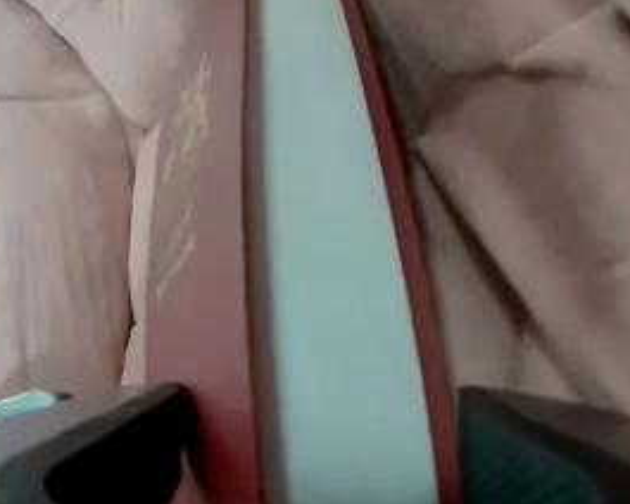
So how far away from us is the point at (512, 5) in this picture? 70 mm
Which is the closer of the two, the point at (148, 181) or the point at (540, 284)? The point at (540, 284)
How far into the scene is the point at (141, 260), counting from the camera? 283 mm
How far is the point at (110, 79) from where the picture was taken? 314 mm
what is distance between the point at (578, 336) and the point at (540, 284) 14 mm
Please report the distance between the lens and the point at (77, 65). 321 mm
